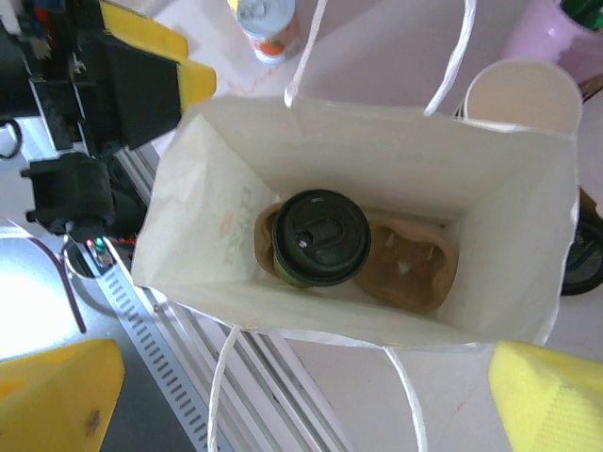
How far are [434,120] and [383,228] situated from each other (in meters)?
0.225

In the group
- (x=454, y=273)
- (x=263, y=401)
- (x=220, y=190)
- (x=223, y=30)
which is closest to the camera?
(x=220, y=190)

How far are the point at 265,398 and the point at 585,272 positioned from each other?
0.373 m

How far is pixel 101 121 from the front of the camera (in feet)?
0.669

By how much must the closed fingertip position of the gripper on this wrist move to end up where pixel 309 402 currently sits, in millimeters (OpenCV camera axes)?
(10, 174, 339)

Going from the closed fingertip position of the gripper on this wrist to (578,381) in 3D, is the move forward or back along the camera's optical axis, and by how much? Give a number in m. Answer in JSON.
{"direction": "back", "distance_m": 0.025}

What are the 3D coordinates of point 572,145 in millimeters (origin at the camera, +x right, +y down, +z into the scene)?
(134, -40, 180)

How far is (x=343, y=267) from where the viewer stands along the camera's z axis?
1.039 ft

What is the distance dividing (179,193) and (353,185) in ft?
0.553

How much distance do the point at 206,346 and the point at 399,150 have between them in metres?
0.351

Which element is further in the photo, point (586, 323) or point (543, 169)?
point (586, 323)

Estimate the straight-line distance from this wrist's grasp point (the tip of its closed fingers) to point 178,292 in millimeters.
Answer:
159

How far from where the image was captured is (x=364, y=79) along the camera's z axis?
1.585 feet

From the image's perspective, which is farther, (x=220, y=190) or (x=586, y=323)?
(x=586, y=323)

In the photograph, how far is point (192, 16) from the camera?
546 mm

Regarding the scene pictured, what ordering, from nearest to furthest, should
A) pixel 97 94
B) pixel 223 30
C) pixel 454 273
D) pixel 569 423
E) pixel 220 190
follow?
pixel 569 423, pixel 97 94, pixel 220 190, pixel 454 273, pixel 223 30

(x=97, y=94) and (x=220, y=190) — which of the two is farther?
(x=220, y=190)

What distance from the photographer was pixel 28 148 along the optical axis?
555 mm

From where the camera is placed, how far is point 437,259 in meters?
0.391

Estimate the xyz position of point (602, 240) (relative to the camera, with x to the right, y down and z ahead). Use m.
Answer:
(0.300, 0.014, 0.363)

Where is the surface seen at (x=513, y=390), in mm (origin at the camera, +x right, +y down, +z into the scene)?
(49, 37, 83)

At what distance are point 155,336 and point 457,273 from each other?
375 mm

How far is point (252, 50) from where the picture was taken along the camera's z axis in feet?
1.703

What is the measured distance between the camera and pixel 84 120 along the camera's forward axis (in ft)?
0.652

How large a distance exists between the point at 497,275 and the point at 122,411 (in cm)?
47.8

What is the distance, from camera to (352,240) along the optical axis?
321mm

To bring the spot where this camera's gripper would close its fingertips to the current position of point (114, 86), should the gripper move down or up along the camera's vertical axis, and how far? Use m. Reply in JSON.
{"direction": "up", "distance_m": 0.107}
